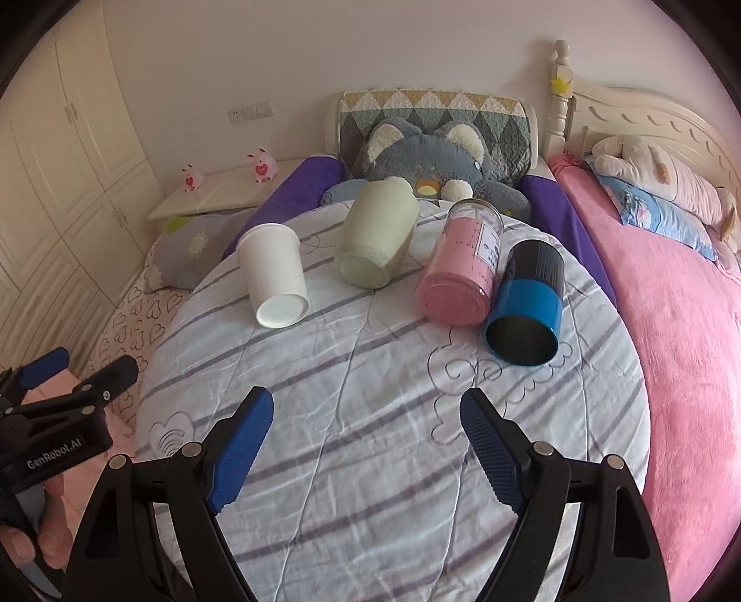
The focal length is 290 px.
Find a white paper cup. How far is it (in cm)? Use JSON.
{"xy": [276, 273], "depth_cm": 25.3}
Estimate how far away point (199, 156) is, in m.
1.24
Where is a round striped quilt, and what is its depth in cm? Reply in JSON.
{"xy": [371, 394], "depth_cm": 22.7}
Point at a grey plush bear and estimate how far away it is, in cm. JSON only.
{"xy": [426, 158], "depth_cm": 72.3}
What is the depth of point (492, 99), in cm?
69.9
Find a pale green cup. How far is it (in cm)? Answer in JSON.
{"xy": [378, 241], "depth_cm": 26.2}
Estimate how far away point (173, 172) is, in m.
1.35
